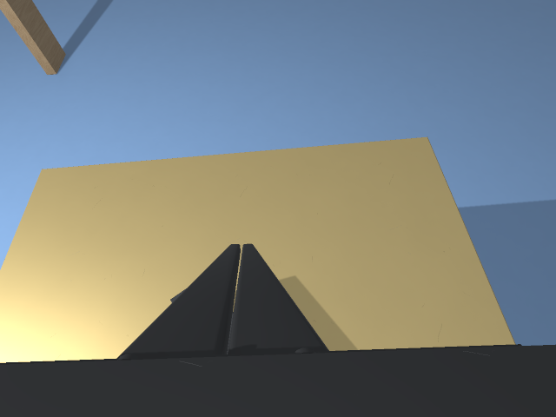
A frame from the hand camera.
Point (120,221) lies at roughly 402 mm from the camera.
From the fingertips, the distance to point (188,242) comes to 265 mm.
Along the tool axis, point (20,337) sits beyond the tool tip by 161 mm.
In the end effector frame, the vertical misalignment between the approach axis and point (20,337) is 173 mm down.
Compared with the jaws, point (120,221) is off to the left.
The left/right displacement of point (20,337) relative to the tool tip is 235 mm to the left.
